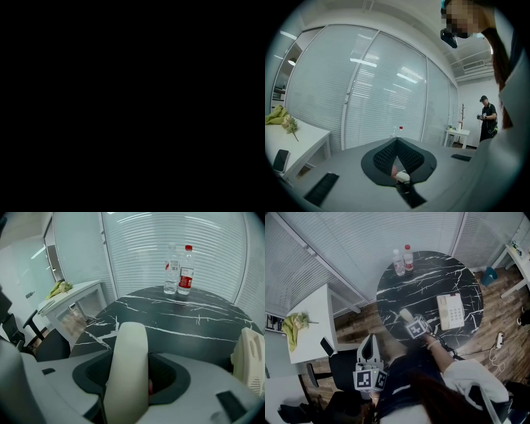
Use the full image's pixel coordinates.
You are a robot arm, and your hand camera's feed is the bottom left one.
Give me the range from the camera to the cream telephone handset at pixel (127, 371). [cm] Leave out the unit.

7.8

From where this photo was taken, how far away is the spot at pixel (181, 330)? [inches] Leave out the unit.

6.0

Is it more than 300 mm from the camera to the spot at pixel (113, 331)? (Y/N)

N

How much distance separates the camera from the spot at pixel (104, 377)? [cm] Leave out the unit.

7.0

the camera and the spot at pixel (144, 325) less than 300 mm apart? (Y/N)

Y

